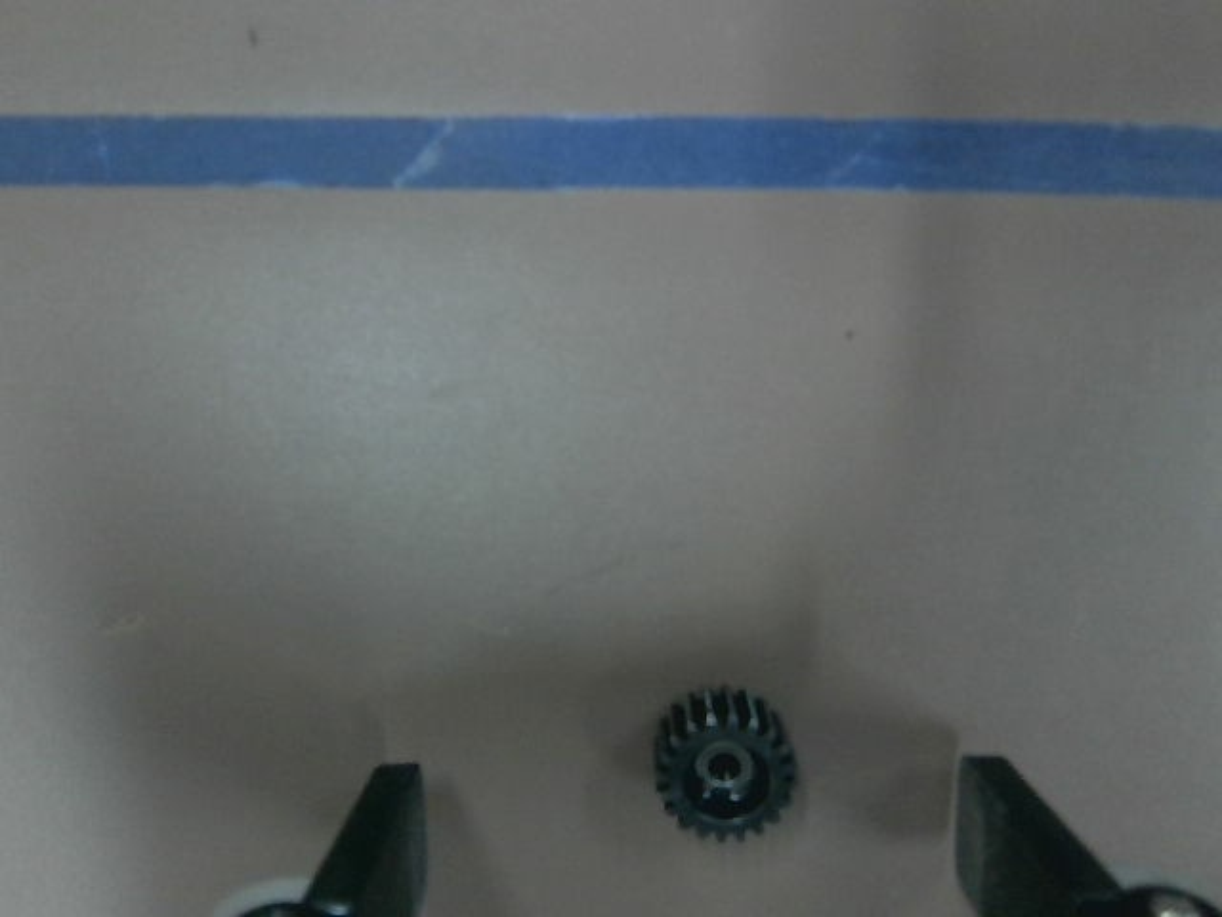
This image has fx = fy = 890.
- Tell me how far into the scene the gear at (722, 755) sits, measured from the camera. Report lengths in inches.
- 5.5 in.
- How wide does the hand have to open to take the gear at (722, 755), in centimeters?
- 2.2 cm.
